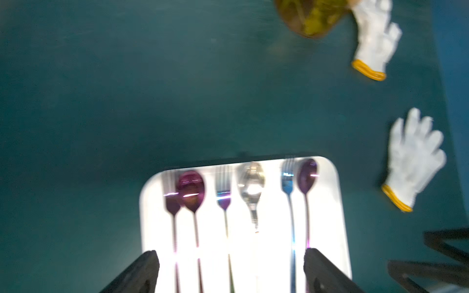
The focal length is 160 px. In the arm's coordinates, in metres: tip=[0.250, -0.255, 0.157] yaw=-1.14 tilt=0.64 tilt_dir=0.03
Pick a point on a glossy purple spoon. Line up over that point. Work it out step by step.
Glossy purple spoon: pixel (191, 186)
Spot straight below the gripper: (203, 205)
Offset right in the picture ≈ -0.019 m
Offset up in the picture ≈ 0.026 m
Picture right, in the arm's axes = (cos(yaw), sin(yaw)) = (cos(-1.14), sin(-1.14)) = (0.418, -0.909)
Picture up, in the arm's axes = (-sin(yaw), cos(yaw)) = (0.909, 0.418)
Move = offset right * picture right + offset up * picture up = -0.019 * (0.418, -0.909) + 0.026 * (0.909, 0.418) = (0.016, 0.028) m
Goal = tip + move = (0.250, -0.255) + (0.016, 0.028) = (0.266, -0.227) m
Distance to move = sqrt(0.016^2 + 0.028^2) = 0.032 m
Lined up before moving (within 0.02 m)? 0.032 >= 0.02, so no
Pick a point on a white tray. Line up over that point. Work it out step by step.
White tray: pixel (328, 235)
Spot straight below the gripper: (203, 205)
Offset right in the picture ≈ 0.212 m
Offset up in the picture ≈ -0.056 m
Picture right, in the arm's axes = (cos(yaw), sin(yaw)) = (cos(-1.14), sin(-1.14)) = (0.418, -0.909)
Picture up, in the arm's axes = (-sin(yaw), cos(yaw)) = (0.909, 0.418)
Move = offset right * picture right + offset up * picture up = 0.212 * (0.418, -0.909) + (-0.056) * (0.909, 0.418) = (0.038, -0.216) m
Goal = tip + move = (0.250, -0.255) + (0.038, -0.216) = (0.288, -0.471) m
Distance to move = sqrt(0.038^2 + (-0.216)^2) = 0.219 m
Lined up before moving (within 0.02 m)? 0.219 >= 0.02, so no
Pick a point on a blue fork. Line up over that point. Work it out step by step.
Blue fork: pixel (289, 163)
Spot straight below the gripper: (203, 205)
Offset right in the picture ≈ 0.139 m
Offset up in the picture ≈ 0.058 m
Picture right, in the arm's axes = (cos(yaw), sin(yaw)) = (cos(-1.14), sin(-1.14)) = (0.418, -0.909)
Picture up, in the arm's axes = (-sin(yaw), cos(yaw)) = (0.909, 0.418)
Move = offset right * picture right + offset up * picture up = 0.139 * (0.418, -0.909) + 0.058 * (0.909, 0.418) = (0.111, -0.102) m
Goal = tip + move = (0.250, -0.255) + (0.111, -0.102) = (0.361, -0.357) m
Distance to move = sqrt(0.111^2 + (-0.102)^2) = 0.151 m
Lined up before moving (within 0.02 m)? 0.151 >= 0.02, so no
